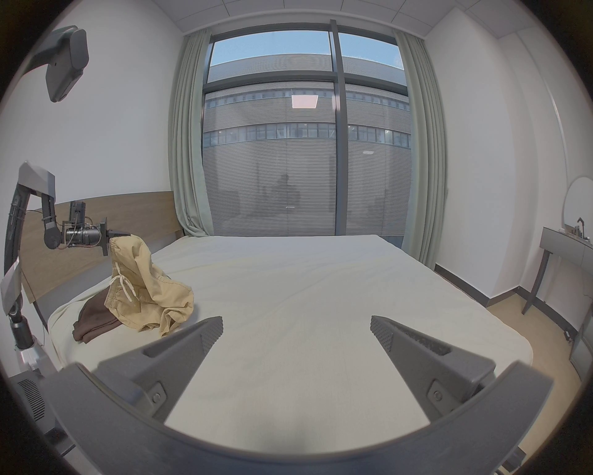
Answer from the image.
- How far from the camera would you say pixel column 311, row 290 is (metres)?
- Around 0.635 m
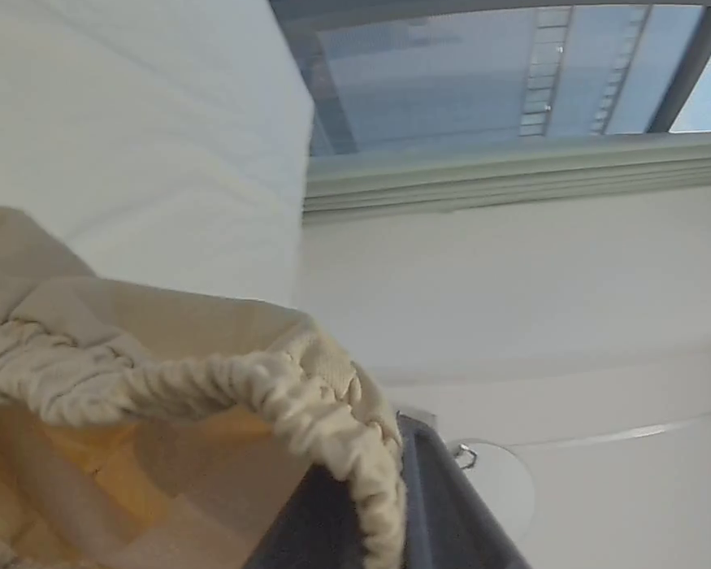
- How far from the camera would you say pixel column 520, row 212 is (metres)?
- Around 2.024 m
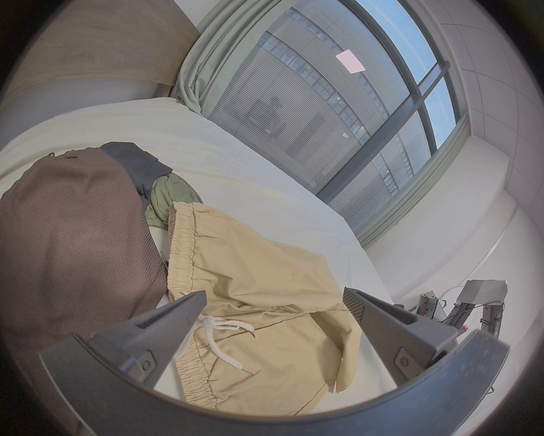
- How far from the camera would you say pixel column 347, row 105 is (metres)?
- Around 0.997 m
